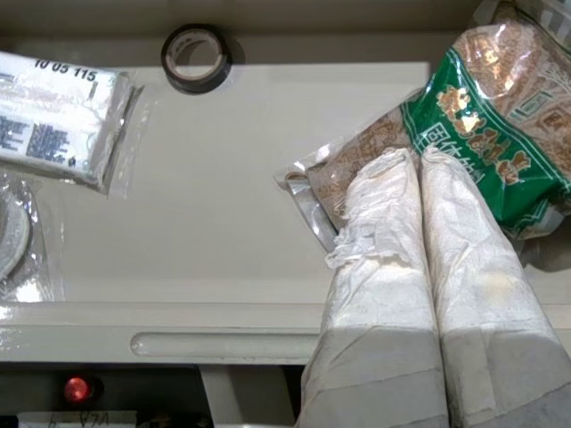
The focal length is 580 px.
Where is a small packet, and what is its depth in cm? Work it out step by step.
Location: (12, 112)
Endpoints: (2, 162), (27, 57)
Size in pixels = sqrt((27 - 2)^2 + (162 - 57)^2) = 108 px
Real size: about 9.4 cm
Distance from the camera = focal length * real size / size in pixels = 580 * 9.4 / 108 = 50.5 cm
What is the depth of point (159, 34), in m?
0.541
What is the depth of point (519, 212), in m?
0.379
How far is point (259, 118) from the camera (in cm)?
52.5
